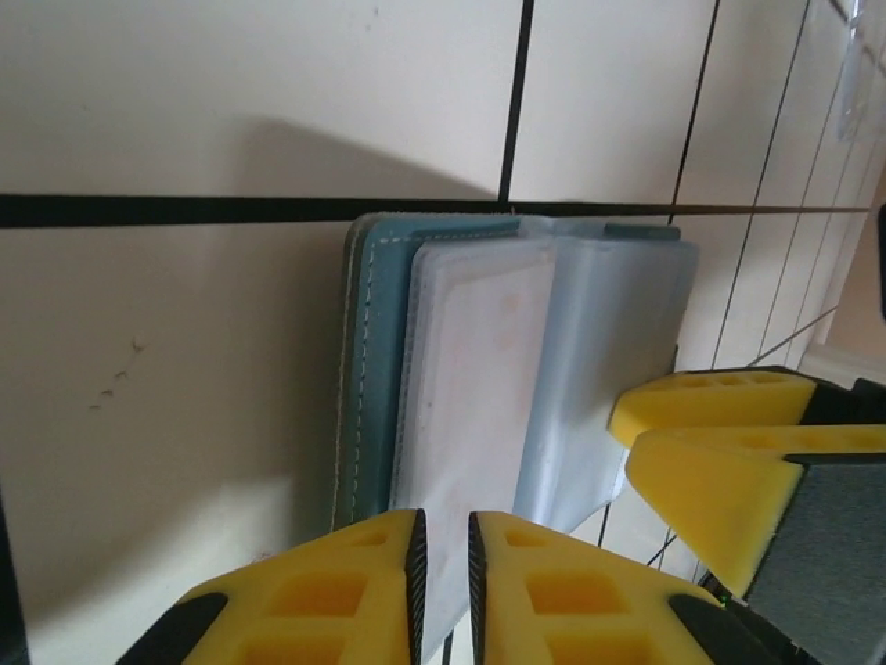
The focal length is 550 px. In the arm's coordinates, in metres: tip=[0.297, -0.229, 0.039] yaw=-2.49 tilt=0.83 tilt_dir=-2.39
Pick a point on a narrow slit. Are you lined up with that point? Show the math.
Narrow slit: at (443, 556)
Spot straight below the gripper: (407, 508)
Gap right in the image ~ 0.010 m
Gap up in the image ~ -0.019 m
Image right, in the arm's axes = (cos(yaw), sin(yaw)) = (cos(-2.49), sin(-2.49)) = (-0.795, -0.606)
Image up, in the arm's axes = (-sin(yaw), cos(yaw)) = (0.606, -0.795)
Move = gap right * image right + gap up * image up = 0.010 * (-0.795, -0.606) + (-0.019) * (0.606, -0.795) = (-0.019, 0.009) m
Goal = tip + move = (0.297, -0.229) + (-0.019, 0.009) = (0.278, -0.220) m
Distance to move = sqrt((-0.019)**2 + 0.009**2) = 0.021 m
Lined up (within 0.02 m)? 0.021 >= 0.02, so no
